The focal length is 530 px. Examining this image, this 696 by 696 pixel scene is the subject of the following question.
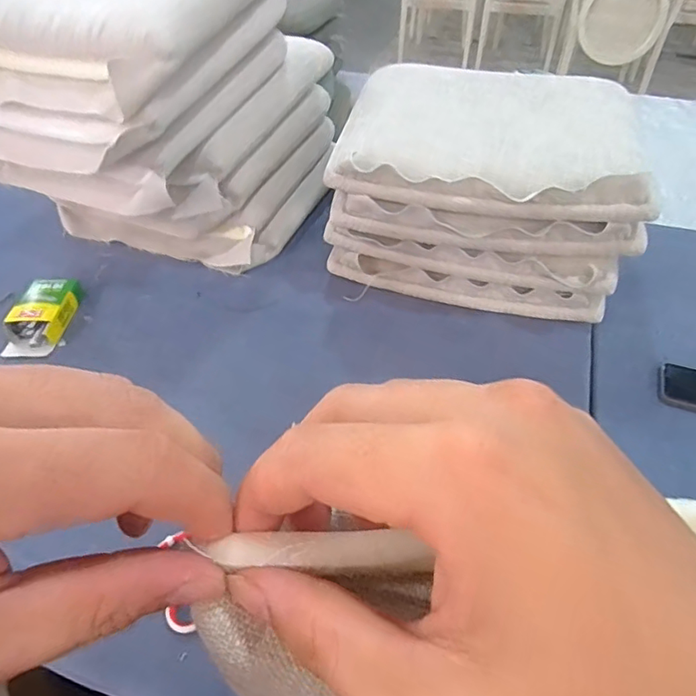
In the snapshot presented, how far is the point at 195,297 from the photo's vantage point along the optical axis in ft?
2.958

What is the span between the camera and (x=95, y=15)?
0.698 meters

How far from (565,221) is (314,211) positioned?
1.694 feet

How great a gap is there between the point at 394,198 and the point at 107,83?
0.406 m

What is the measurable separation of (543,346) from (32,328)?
80.5 cm

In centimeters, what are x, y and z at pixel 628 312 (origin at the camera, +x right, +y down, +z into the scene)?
(46.7, -5.9, 87.5)

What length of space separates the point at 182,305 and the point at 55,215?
417mm

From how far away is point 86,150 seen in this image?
0.757 metres

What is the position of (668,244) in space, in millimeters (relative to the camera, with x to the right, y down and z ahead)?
(637, -205, 1043)

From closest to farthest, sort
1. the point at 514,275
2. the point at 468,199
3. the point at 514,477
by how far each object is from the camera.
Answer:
1. the point at 514,477
2. the point at 468,199
3. the point at 514,275

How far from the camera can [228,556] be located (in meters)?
0.155

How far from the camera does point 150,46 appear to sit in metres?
0.661

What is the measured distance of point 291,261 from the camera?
0.967 m

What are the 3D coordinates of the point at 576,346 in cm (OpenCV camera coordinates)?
(35.6, -0.3, 82.1)

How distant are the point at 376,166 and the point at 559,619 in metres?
0.679

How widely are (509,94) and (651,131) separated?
1.257 m

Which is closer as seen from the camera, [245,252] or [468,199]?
[468,199]

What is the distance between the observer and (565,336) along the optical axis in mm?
836

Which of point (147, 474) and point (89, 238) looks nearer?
point (147, 474)

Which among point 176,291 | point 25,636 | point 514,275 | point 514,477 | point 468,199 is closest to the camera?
point 514,477

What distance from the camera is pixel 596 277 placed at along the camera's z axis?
0.745 m

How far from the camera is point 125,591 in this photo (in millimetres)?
144

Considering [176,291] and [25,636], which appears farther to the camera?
[176,291]
